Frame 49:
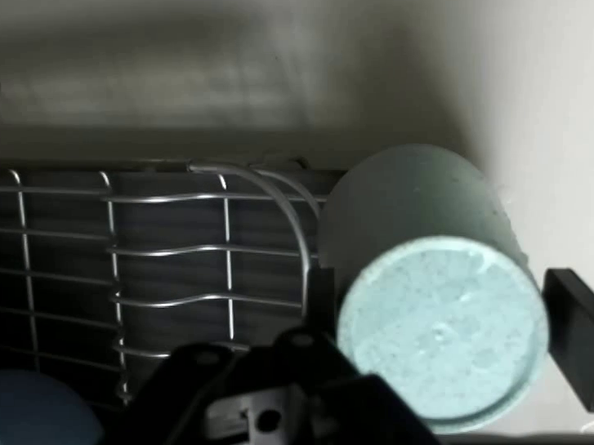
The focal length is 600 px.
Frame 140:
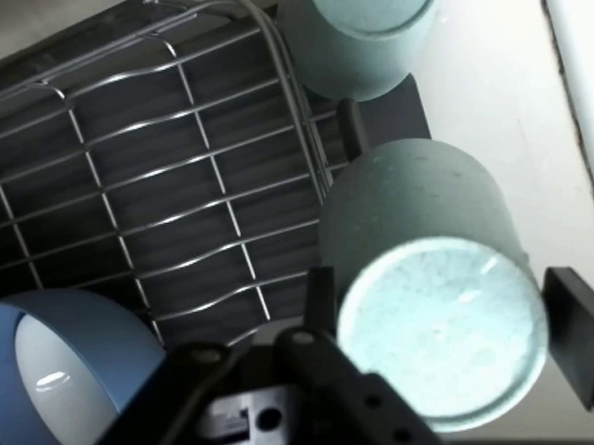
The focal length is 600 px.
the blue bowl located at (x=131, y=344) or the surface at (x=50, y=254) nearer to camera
blue bowl located at (x=131, y=344)
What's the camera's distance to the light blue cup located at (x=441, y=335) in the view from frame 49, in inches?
6.1
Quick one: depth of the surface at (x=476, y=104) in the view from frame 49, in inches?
12.9
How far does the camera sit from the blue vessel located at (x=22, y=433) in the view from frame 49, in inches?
13.3
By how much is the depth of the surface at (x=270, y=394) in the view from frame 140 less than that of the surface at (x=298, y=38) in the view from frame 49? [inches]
10.2
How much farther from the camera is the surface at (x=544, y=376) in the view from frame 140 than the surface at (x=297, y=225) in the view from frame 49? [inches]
6.1
